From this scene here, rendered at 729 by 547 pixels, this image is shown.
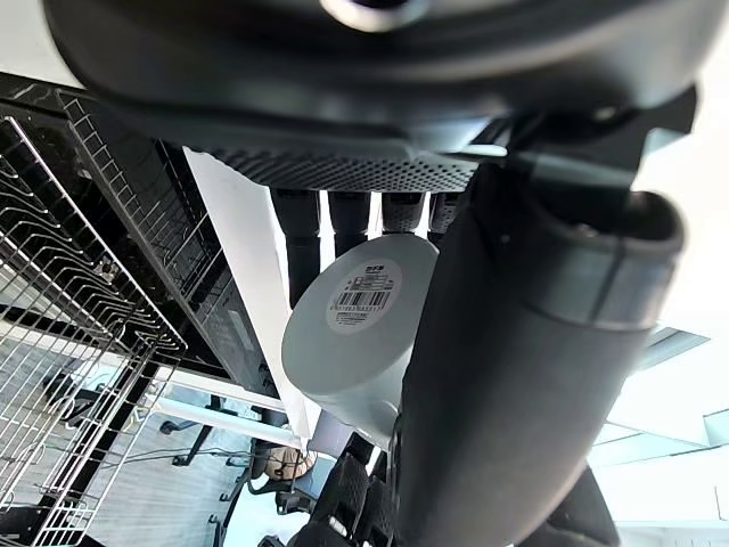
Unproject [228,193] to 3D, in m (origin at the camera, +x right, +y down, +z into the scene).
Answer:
(-0.083, -0.052, 0.184)

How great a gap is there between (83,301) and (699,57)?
2.193 ft

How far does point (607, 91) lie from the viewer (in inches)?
1.62

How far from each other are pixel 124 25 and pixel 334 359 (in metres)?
0.091

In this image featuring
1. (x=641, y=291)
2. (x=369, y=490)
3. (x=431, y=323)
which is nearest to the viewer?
(x=641, y=291)

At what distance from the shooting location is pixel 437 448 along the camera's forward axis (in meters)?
0.063

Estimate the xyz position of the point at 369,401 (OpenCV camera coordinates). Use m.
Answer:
(-0.004, 0.034, 0.104)

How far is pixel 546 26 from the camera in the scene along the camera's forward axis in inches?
1.39

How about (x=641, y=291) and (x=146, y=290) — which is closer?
(x=641, y=291)

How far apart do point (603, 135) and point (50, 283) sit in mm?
638

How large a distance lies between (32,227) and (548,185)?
1.722 feet

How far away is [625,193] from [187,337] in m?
0.683

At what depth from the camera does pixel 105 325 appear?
0.558 meters

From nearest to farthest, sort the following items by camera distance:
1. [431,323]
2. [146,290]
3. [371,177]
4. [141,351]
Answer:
[431,323] < [371,177] < [146,290] < [141,351]

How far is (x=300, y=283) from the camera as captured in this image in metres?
0.155

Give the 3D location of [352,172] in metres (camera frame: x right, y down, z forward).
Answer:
(-0.008, -0.032, 0.093)

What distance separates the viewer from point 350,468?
17.5cm

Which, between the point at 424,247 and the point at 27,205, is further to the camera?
the point at 27,205

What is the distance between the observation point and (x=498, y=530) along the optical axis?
0.066m

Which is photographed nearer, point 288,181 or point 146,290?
point 288,181

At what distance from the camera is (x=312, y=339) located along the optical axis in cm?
12.2

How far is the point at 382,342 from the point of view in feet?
0.344

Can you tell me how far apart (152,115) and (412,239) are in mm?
89
